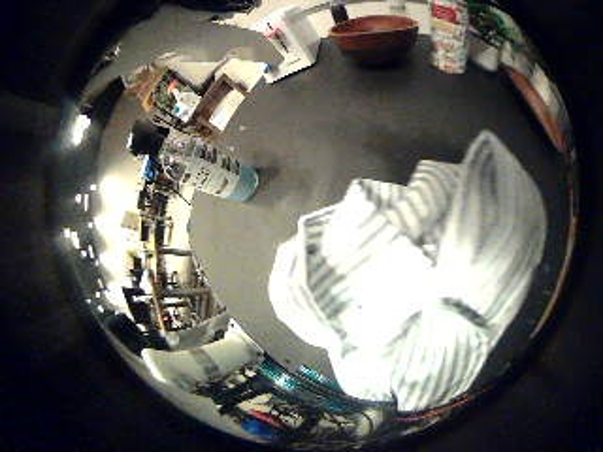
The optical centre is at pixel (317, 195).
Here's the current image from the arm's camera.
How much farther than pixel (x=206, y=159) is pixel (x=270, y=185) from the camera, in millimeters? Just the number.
77
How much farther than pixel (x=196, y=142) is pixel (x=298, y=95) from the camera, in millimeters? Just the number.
136
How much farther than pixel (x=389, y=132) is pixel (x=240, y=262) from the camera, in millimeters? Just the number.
41
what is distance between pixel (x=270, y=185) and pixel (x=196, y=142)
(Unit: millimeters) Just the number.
135
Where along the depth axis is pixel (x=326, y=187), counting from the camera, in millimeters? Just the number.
192
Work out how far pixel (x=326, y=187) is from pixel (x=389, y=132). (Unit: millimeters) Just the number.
117
